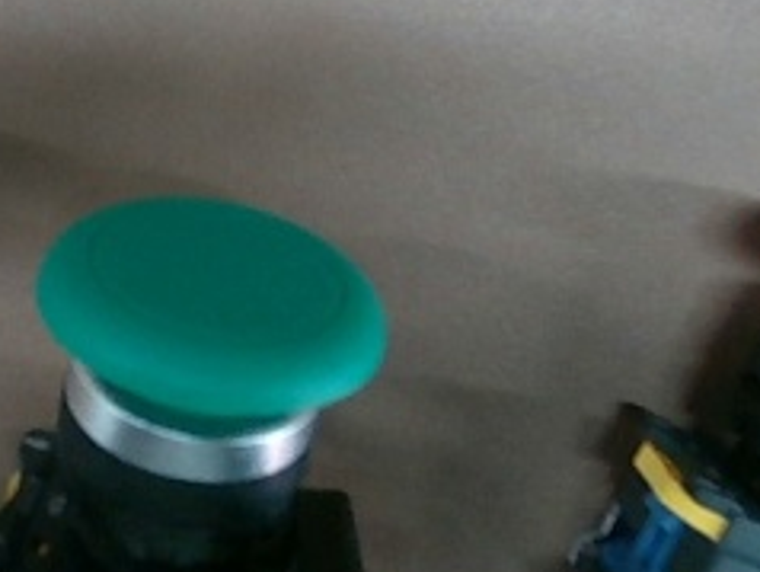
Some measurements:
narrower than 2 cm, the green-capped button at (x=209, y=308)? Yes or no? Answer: No.
